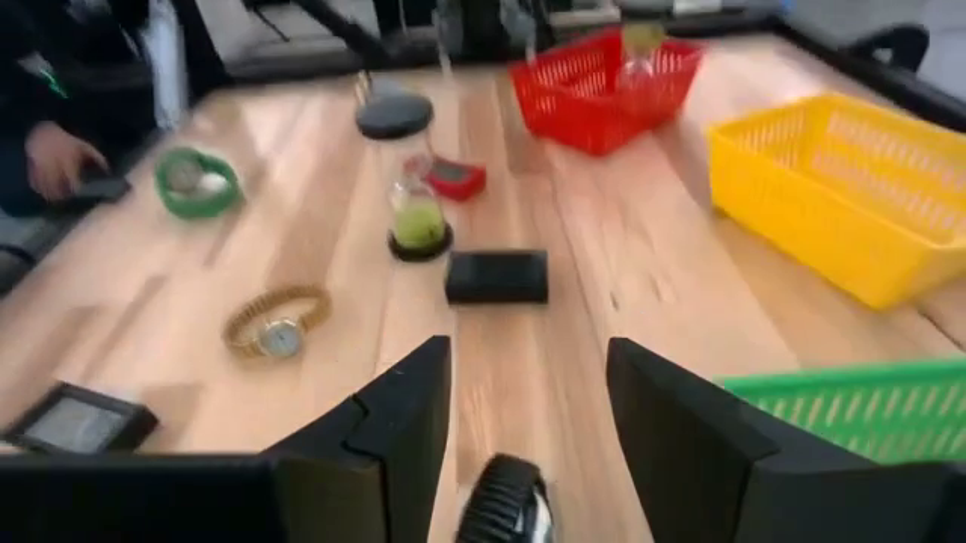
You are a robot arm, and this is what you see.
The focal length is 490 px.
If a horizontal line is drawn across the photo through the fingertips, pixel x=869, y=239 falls above it.
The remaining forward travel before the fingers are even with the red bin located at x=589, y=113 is 31.9 cm.
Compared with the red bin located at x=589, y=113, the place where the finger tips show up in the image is lower.
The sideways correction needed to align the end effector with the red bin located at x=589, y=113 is 7.4 cm right.
